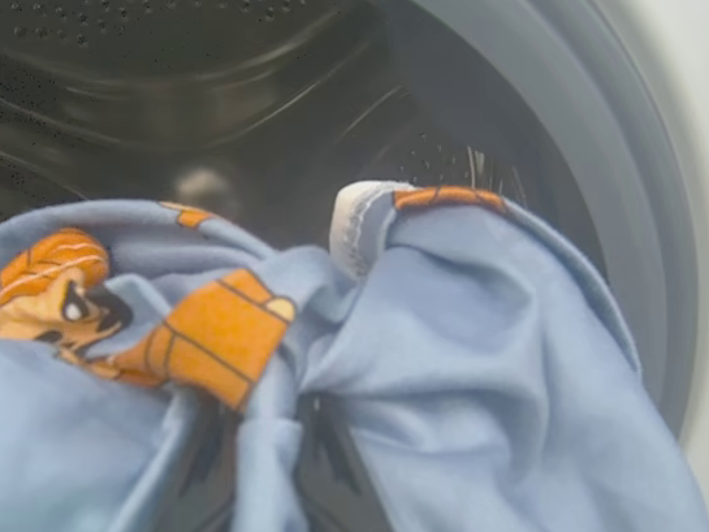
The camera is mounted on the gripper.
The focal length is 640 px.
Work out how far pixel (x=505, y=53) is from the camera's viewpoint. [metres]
around 0.158 m
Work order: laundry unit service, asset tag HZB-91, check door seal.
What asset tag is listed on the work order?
HZB-91
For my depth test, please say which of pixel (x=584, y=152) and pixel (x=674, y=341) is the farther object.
pixel (x=674, y=341)
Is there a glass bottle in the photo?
No, there is no glass bottle in view.
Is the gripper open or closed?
It looks closed, pinching the fabric between its fingers.
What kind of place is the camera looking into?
It is looking into the open metal drum of a front-loading laundry machine.
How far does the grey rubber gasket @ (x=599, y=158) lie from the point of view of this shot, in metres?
around 0.172 m
